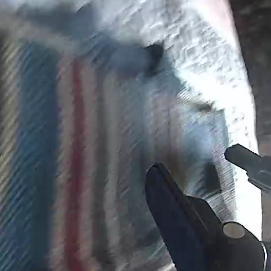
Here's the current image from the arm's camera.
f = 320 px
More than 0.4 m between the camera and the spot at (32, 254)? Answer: No
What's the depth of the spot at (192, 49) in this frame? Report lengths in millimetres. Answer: About 478 mm
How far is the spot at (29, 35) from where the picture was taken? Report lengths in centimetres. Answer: About 19 cm
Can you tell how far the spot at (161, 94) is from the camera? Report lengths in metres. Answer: About 0.33 m
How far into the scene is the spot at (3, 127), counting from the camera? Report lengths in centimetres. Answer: About 16 cm
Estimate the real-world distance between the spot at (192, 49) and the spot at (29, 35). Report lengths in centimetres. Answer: About 34 cm
